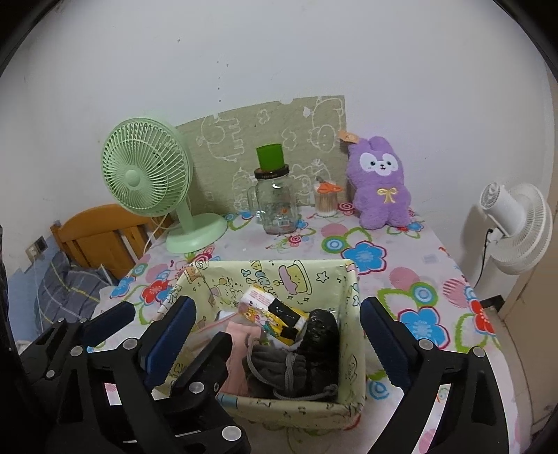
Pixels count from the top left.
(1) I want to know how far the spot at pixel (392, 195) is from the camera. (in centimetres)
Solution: 38.8 cm.
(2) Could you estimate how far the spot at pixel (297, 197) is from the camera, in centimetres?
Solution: 56.1 cm.
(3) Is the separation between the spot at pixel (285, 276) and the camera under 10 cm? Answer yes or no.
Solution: No.
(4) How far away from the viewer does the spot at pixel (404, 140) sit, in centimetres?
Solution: 43.8 cm.
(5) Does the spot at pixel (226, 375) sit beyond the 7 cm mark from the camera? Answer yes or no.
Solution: Yes.
